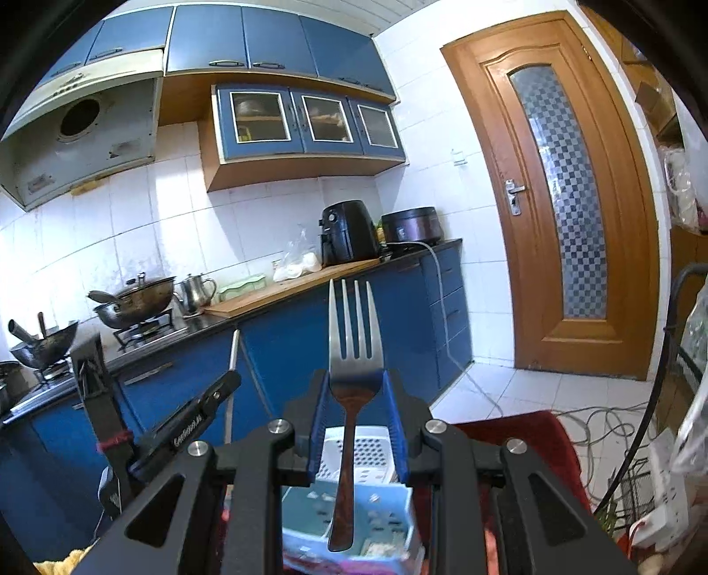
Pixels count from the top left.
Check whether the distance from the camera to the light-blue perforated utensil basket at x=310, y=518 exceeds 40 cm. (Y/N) N
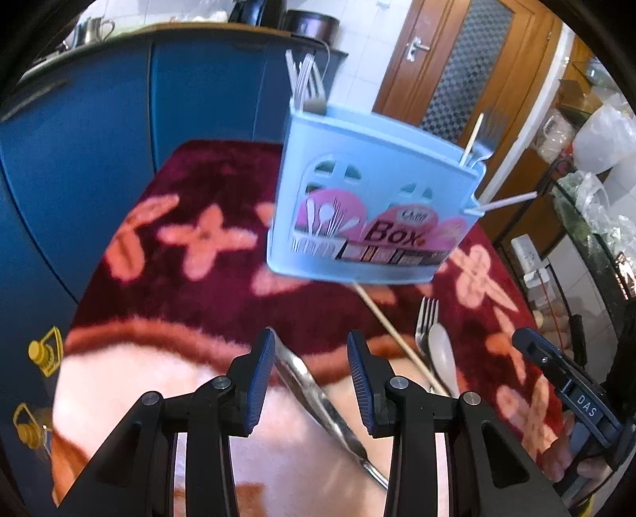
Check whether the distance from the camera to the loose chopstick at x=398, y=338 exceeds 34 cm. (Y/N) N
